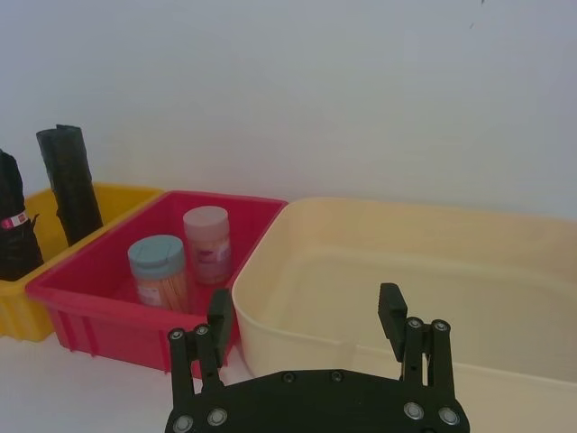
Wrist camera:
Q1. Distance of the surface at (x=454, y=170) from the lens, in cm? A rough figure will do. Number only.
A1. 45

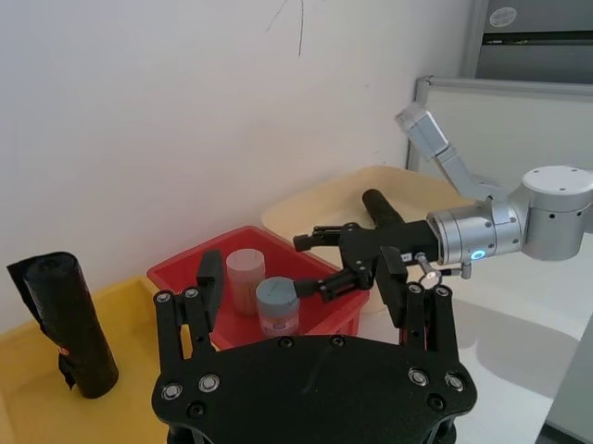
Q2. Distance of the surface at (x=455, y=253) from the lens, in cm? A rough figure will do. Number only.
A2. 37

